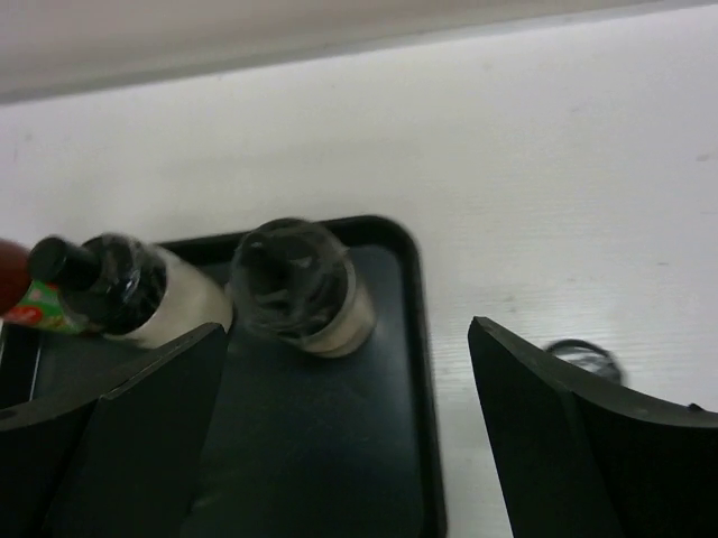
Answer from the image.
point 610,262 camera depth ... 311 mm
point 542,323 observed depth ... 306 mm
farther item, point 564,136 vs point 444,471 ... point 564,136
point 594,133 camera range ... 344 mm
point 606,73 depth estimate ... 359 mm
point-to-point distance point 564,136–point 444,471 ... 268 mm
